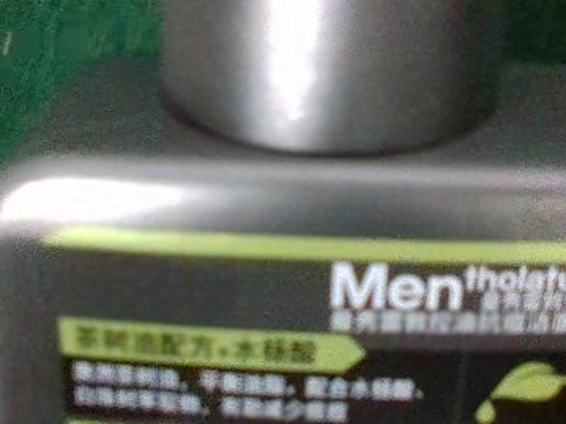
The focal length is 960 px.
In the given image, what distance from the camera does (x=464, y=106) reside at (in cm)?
8.4

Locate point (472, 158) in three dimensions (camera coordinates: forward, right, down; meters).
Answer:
(0.080, 0.016, -0.004)

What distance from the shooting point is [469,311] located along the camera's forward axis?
3.18 inches

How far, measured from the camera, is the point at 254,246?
0.258 feet

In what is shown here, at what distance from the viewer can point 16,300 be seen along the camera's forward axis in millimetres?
81

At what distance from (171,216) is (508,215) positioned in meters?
0.03

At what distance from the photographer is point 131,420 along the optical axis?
0.09m

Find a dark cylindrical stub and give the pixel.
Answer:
(328, 27)

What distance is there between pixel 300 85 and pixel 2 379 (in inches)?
1.46

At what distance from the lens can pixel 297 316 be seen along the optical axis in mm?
81

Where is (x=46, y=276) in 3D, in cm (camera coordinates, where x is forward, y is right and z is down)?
(8.0, -2.0, 0.5)

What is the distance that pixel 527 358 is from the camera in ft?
0.27

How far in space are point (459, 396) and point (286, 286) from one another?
19mm

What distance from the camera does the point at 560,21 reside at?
0.622 ft

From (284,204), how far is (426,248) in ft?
0.04
